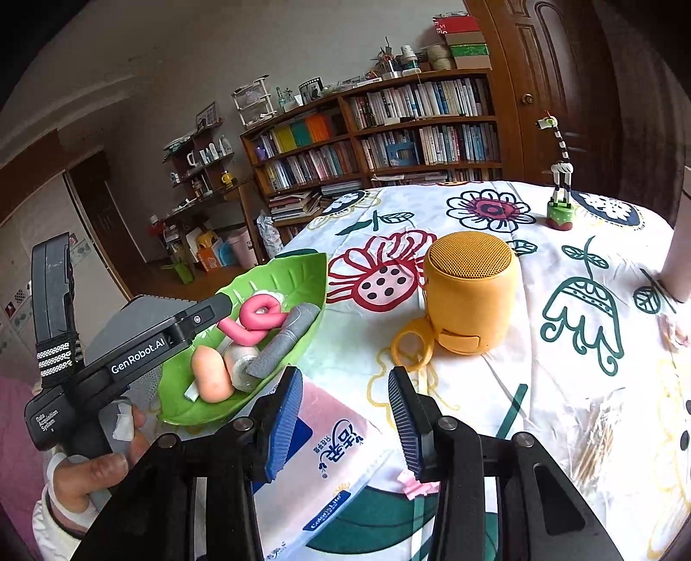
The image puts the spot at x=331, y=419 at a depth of 0.14 meters.
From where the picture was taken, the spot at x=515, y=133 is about 1.02 meters away.
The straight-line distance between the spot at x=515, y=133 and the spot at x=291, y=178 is 1.48 meters.
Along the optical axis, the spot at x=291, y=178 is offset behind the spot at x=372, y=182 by 0.24 meters.
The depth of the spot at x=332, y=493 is 0.12 meters.
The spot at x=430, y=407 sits 0.09 meters from the camera.
